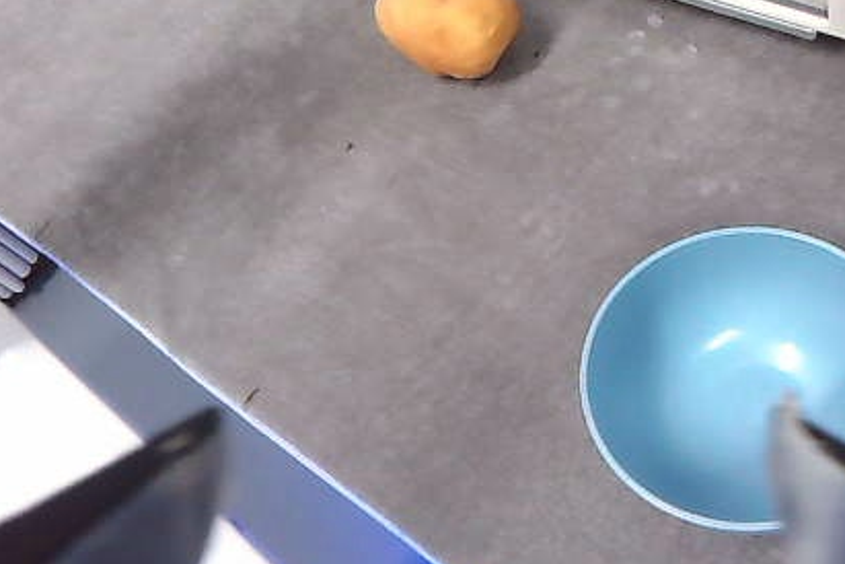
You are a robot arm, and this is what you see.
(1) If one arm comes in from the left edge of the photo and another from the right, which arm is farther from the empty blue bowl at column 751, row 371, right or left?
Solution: left
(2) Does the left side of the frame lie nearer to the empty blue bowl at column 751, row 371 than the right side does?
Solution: no
